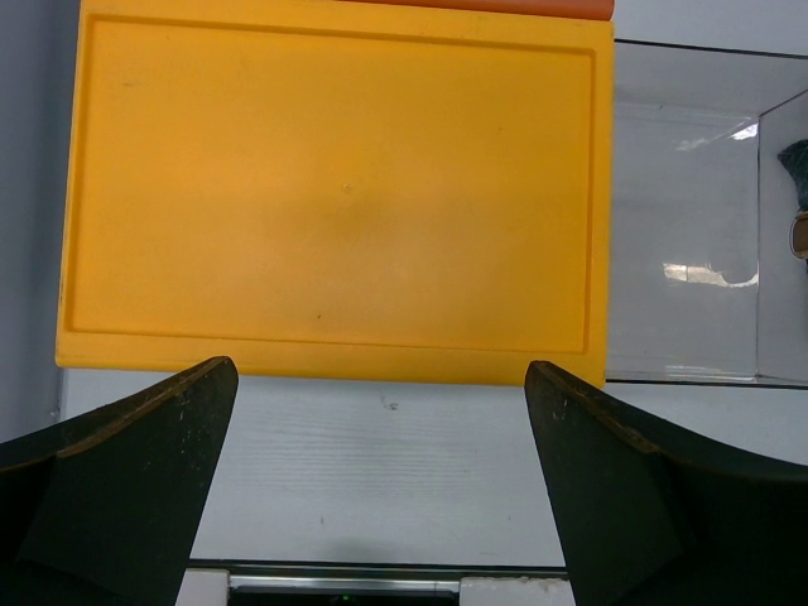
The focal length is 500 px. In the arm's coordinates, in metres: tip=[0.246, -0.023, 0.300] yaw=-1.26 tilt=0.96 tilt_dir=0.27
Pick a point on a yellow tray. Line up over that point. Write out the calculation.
Yellow tray: pixel (321, 188)
Going straight down, the gripper lands at: (378, 361)
Offset right in the picture ~ -0.025 m
Offset up in the picture ~ 0.073 m
Picture right, in the arm's axes = (cos(yaw), sin(yaw)) = (cos(-1.26), sin(-1.26)) = (0.306, -0.952)
Picture up, in the arm's axes = (-sin(yaw), cos(yaw)) = (0.952, 0.306)
Move = offset right * picture right + offset up * picture up = -0.025 * (0.306, -0.952) + 0.073 * (0.952, 0.306) = (0.062, 0.046) m
Goal = tip + move = (0.246, -0.023) + (0.062, 0.046) = (0.308, 0.023) m
Length of the move = sqrt(0.062**2 + 0.046**2) = 0.077 m
Lined up to begin with (within 0.02 m)? 0.077 >= 0.02, so no
